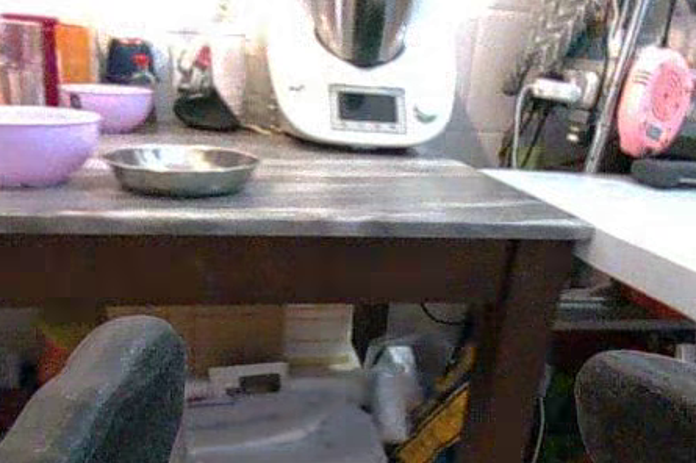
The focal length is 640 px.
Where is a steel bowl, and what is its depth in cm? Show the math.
Location: (138, 177)
Endpoints: (114, 171), (252, 171)
Apparent size = 252 - 114 = 138 px
Real size: about 12.9 cm
Depth = focal length * real size / apparent size = 640 * 12.9 / 138 = 59.8 cm
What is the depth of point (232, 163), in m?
0.694
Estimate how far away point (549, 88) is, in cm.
102.6
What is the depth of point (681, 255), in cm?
55.2
